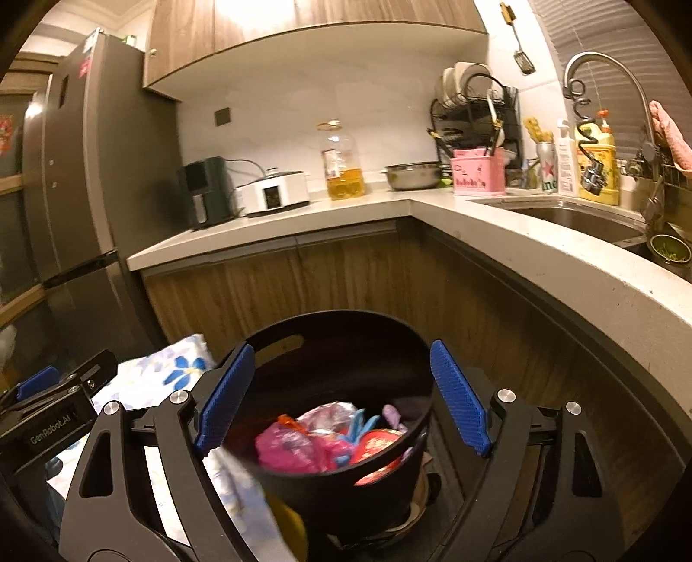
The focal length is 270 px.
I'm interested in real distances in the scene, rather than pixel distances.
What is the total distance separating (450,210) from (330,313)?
277mm

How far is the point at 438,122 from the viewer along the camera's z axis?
3.594ft

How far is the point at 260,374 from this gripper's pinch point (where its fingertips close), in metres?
0.230

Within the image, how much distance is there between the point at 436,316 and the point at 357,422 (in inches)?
18.23

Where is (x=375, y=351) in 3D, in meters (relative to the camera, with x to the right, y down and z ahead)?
(0.041, 0.096, 0.324)

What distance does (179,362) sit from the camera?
389 millimetres

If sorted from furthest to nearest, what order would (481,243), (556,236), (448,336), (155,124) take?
(155,124) > (448,336) > (481,243) > (556,236)

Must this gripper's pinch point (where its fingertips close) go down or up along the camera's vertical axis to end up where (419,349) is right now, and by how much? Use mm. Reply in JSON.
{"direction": "down", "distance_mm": 40}

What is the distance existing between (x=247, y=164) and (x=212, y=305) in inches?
28.85

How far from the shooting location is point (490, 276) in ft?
1.226

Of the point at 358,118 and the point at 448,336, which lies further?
the point at 358,118

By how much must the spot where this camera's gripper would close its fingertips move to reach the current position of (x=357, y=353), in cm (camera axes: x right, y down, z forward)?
(1.9, 6.7, 21.0)

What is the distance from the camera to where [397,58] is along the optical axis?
986mm

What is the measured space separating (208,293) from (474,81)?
1.259m

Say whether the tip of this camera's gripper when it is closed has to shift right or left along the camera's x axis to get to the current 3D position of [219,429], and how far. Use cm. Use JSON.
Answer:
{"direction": "left", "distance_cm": 4.3}

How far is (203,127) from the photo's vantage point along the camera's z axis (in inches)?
42.28

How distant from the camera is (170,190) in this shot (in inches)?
40.13

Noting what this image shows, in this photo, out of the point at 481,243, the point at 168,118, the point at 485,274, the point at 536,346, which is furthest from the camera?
the point at 168,118

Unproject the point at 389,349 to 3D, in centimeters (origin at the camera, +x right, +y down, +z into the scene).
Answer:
(5.7, 8.9, 30.6)

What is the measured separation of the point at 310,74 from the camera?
1.019 meters

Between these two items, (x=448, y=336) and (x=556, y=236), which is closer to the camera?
(x=556, y=236)

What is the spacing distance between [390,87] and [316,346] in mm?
1280

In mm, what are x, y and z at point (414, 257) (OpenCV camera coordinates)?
(216, -53, 768)

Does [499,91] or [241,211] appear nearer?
[499,91]

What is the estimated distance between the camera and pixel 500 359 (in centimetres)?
36.0

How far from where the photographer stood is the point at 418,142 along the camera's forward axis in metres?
1.156

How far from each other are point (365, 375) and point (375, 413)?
2.76 inches
